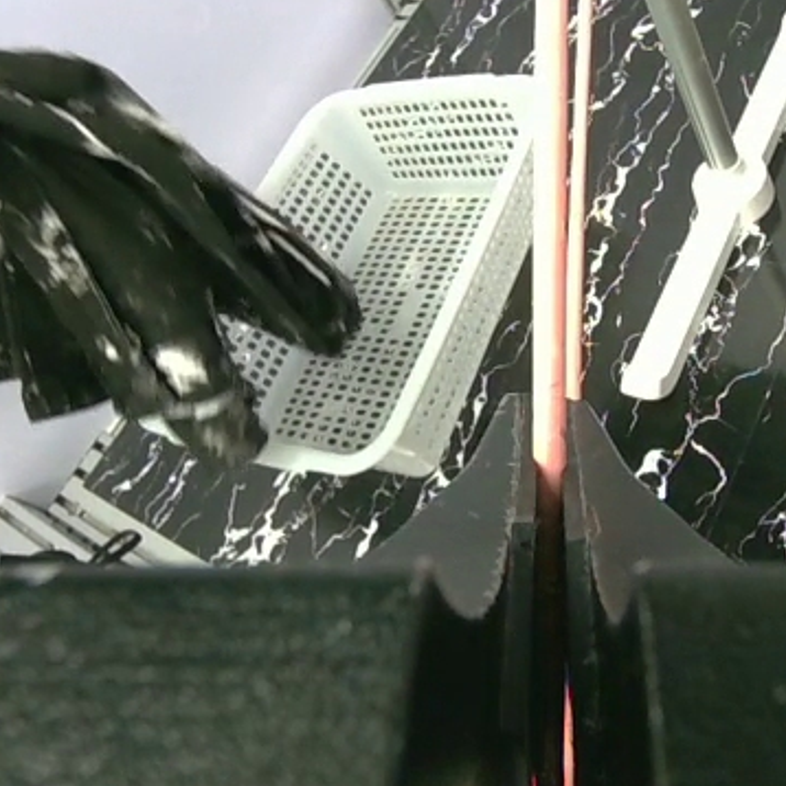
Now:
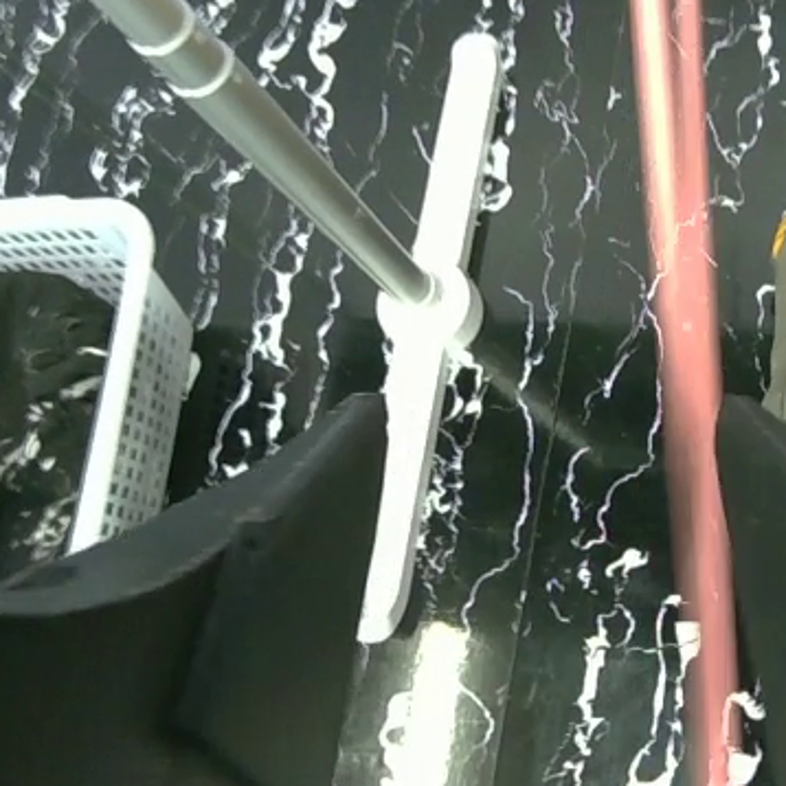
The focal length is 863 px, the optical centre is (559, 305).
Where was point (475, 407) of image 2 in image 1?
[754, 262]
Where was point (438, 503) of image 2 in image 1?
[711, 325]
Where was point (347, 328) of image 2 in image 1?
[664, 207]
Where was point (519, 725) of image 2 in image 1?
[746, 483]
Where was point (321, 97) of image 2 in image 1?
hidden
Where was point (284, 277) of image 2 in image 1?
[623, 170]
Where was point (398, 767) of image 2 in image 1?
hidden
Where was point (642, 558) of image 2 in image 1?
out of view
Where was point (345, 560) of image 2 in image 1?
on the gripper
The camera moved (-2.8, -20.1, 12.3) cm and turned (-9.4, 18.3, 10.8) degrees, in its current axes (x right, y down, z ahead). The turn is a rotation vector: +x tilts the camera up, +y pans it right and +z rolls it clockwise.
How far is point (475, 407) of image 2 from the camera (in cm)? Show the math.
Match in image 1: (754, 262)
Lens distortion: small
Corrected for the turn = (754, 262) rotated by (9.4, -18.3, -10.8) degrees = (452, 109)
Parallax in y = 109 − 407 = -298 px
Pixels from centre = 109 − 305 = -196 px
Depth = (focal length × move down − pixels from centre × move ahead) / parallax = (863 × (-20.1) − (-196) × 12.3) / (-298) = (-17346.3 − (-2410.8)) / (-298) = -14935.5 / (-298) = 50.1 cm
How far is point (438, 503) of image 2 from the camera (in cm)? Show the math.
Match in image 1: (711, 325)
Lens distortion: small
Corrected for the turn = (711, 325) rotated by (9.4, -18.3, -10.8) degrees = (422, 180)
Parallax in y = 180 − 503 = -323 px
Pixels from centre = 180 − 305 = -125 px
Depth = (focal length × move down − pixels from centre × move ahead) / parallax = (863 × (-20.1) − (-125) × 12.3) / (-323) = (-17346.3 − (-1537.5)) / (-323) = -15808.8 / (-323) = 48.9 cm
